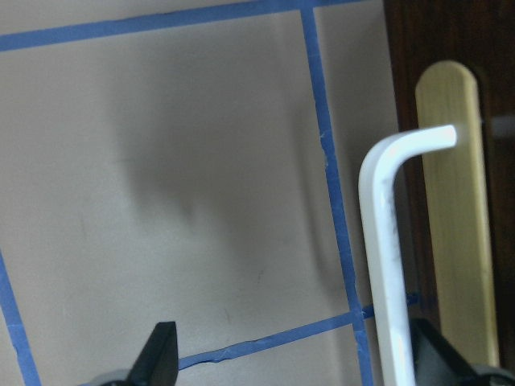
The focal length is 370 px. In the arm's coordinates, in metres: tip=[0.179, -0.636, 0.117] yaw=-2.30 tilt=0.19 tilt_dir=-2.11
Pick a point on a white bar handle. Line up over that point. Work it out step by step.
White bar handle: at (389, 154)
Going straight down, the gripper lands at: (247, 260)
Error right in the image ~ 0.054 m
Error up in the image ~ 0.073 m
Image right, in the arm's axes = (cos(yaw), sin(yaw)) = (cos(-2.30), sin(-2.30)) = (-0.666, -0.746)
Image up, in the arm's axes = (-sin(yaw), cos(yaw)) = (0.746, -0.666)
Move = error right * image right + error up * image up = 0.054 * (-0.666, -0.746) + 0.073 * (0.746, -0.666) = (0.018, -0.089) m
Goal = tip + move = (0.179, -0.636) + (0.018, -0.089) = (0.197, -0.725) m
Length of the move = sqrt(0.018**2 + (-0.089)**2) = 0.091 m
Lined up already (within 0.02 m)? 0.091 >= 0.02, so no
